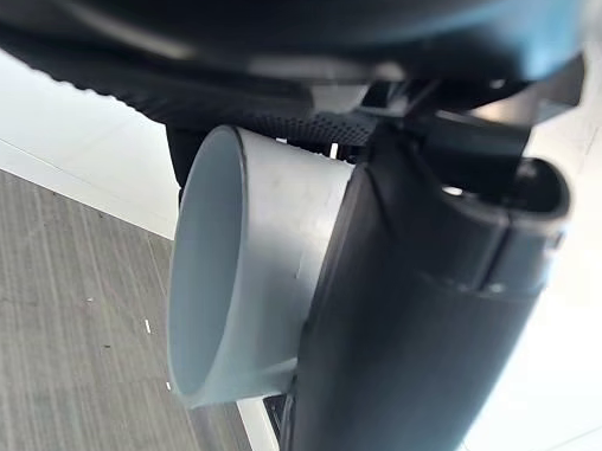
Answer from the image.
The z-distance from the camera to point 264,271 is 3.2 in.
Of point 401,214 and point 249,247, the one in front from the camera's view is point 401,214.
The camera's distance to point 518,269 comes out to 1.9 in.
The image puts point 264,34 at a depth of 1.8 in.
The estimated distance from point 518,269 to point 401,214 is 0.7 in.
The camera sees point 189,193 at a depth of 5.2 in.
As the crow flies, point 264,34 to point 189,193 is 3.7 in.
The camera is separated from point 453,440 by 2.5 in.
